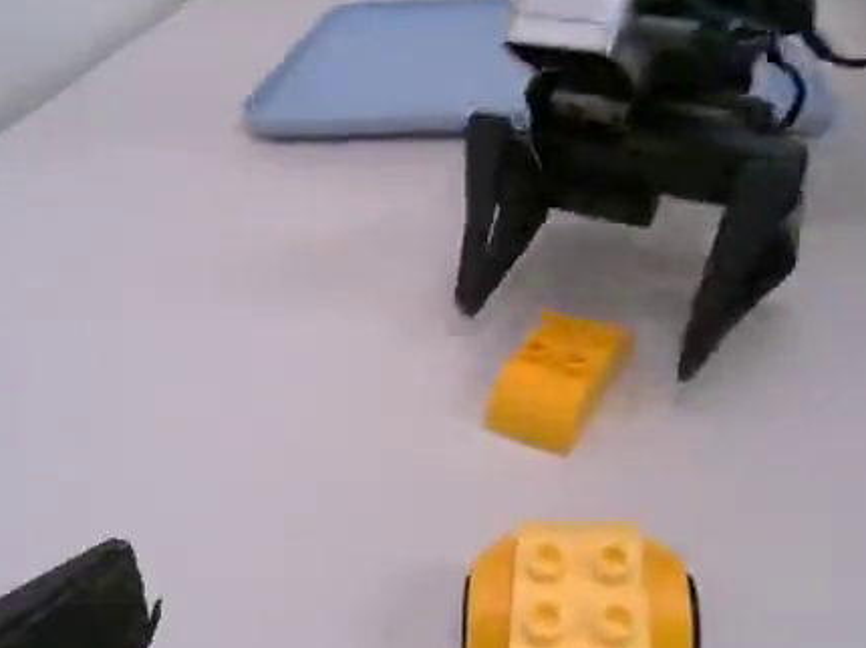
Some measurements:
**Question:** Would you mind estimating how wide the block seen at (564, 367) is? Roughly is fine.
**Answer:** about 34 millimeters

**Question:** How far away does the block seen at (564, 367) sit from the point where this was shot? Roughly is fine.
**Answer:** about 285 millimeters

